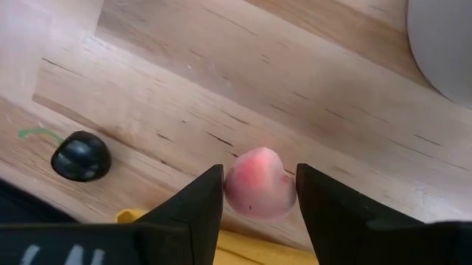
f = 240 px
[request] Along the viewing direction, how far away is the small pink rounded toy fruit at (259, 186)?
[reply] The camera is 96 mm from the small pink rounded toy fruit at (259, 186).
